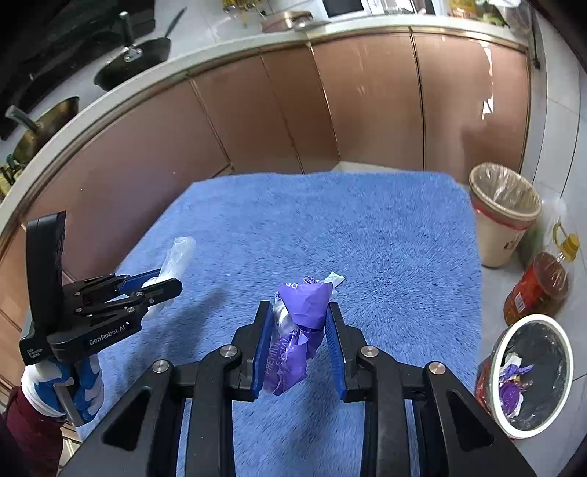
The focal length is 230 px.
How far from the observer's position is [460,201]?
22.9 centimetres

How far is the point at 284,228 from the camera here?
0.952 feet

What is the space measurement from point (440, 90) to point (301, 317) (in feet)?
3.04

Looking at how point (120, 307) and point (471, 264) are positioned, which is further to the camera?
point (471, 264)

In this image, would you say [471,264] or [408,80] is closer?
[471,264]

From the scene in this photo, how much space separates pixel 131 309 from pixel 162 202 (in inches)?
18.96

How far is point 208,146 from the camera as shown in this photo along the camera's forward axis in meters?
0.57

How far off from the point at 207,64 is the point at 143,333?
26.84 inches

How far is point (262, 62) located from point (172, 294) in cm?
79.3

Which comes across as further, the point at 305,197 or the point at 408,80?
the point at 408,80

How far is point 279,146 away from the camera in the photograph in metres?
0.78

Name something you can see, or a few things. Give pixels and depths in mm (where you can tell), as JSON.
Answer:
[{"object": "black-lined bin", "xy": [532, 374]}, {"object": "purple wrapper", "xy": [299, 323], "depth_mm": 109}, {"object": "blue towel", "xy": [367, 235], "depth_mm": 242}]

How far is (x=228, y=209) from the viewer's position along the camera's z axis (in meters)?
0.37

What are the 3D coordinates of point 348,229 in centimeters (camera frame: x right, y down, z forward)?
(5.7, -2.2, 25.5)

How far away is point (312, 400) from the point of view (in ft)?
0.48

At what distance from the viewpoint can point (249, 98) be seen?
0.61 metres

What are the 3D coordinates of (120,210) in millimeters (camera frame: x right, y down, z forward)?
(-440, -97, 429)

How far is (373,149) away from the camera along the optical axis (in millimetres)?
958
